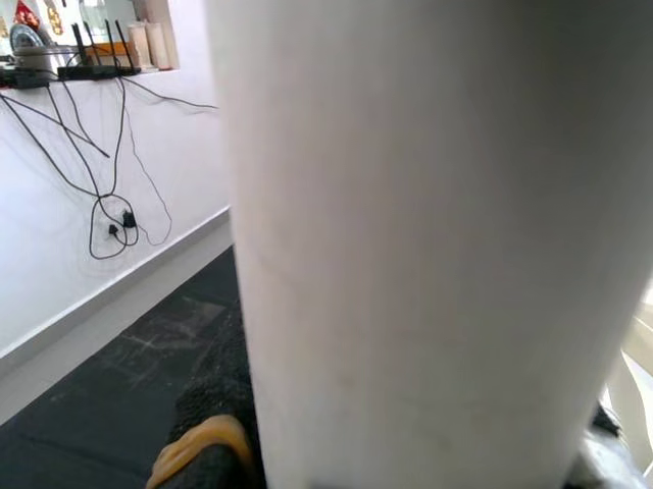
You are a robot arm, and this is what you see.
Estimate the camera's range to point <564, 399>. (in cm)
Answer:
about 5.7 cm
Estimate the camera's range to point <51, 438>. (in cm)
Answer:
about 29.3 cm
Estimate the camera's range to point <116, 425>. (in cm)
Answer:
about 30.2 cm
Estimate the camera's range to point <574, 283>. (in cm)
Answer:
about 4.8 cm
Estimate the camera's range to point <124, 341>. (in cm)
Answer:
about 38.3 cm
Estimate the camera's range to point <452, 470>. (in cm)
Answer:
about 6.1 cm
